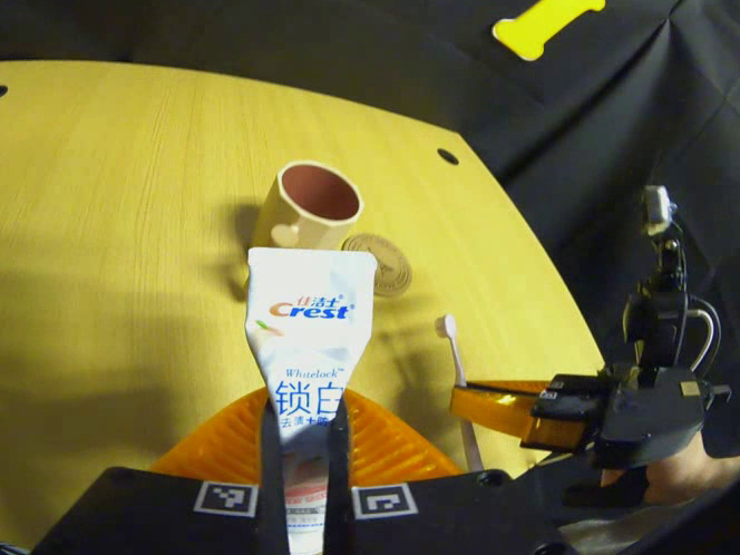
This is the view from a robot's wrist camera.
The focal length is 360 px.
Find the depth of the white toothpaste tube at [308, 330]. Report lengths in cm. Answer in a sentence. It's about 14 cm away.
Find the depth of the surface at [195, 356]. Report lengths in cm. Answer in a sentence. It's about 25 cm away.
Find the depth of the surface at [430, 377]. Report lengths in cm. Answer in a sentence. It's about 36 cm away.
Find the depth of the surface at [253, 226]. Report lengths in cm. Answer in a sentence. It's about 35 cm away.
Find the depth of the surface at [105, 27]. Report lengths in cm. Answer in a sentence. It's about 28 cm away.
